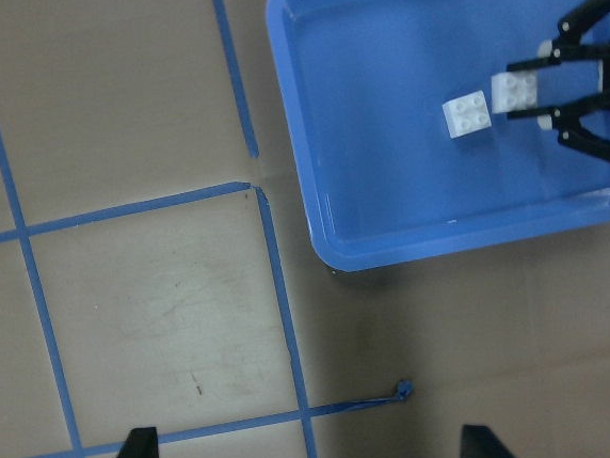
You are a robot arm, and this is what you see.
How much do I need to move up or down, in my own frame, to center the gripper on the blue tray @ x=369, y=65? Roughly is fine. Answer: 20 centimetres up
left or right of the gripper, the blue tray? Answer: right
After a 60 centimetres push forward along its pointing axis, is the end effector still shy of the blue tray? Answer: nope
